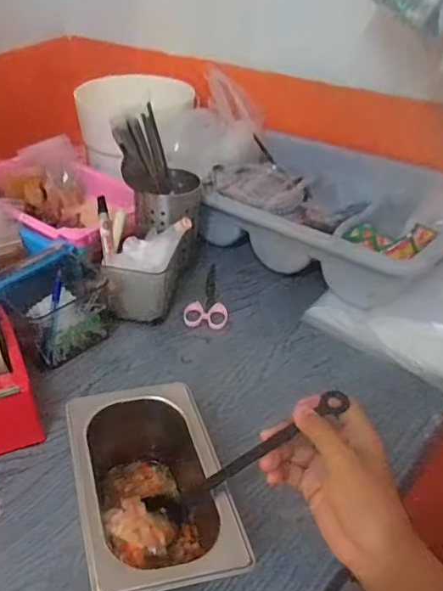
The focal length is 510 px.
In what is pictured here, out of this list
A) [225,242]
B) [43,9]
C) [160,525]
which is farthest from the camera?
[43,9]

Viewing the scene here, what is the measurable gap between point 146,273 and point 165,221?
117 millimetres

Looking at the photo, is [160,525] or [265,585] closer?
[160,525]

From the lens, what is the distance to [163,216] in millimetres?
717

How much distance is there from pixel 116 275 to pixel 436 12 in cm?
48.6

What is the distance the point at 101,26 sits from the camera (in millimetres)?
985

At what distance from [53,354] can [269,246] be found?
34.9 cm

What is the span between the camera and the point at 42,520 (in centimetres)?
42.7

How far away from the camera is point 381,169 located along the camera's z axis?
2.726 feet

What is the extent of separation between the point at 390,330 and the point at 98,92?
0.65 metres

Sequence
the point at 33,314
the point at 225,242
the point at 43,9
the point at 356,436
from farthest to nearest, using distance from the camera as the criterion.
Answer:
the point at 43,9 → the point at 225,242 → the point at 33,314 → the point at 356,436

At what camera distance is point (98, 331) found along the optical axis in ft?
2.03

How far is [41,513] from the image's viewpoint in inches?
16.99

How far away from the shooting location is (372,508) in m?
0.34

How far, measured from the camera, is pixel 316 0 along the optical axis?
0.84 metres

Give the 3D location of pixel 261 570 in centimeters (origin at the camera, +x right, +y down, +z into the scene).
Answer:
(3.4, 23.4, 41.3)

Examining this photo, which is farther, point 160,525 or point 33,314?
point 33,314

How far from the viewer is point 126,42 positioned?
39.21 inches

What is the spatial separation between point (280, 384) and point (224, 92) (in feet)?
1.69

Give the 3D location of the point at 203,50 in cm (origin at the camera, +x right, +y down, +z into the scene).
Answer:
(-4.3, -42.2, 97.6)

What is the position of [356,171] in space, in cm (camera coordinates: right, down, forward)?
(19.7, -17.9, 85.7)

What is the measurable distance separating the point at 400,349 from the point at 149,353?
0.988 ft

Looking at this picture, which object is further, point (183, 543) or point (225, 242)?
point (225, 242)
